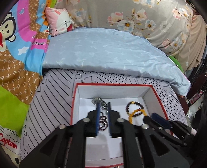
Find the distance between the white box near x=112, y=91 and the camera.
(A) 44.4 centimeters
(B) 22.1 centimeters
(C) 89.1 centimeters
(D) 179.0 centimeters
(B)
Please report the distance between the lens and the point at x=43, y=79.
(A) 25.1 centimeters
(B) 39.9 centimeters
(A)
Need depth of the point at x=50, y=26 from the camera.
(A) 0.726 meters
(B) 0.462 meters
(B)
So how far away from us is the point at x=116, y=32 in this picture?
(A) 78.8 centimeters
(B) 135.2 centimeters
(A)
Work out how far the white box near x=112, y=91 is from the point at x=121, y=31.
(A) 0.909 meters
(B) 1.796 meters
(A)
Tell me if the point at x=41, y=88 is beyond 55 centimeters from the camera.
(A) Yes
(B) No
(B)
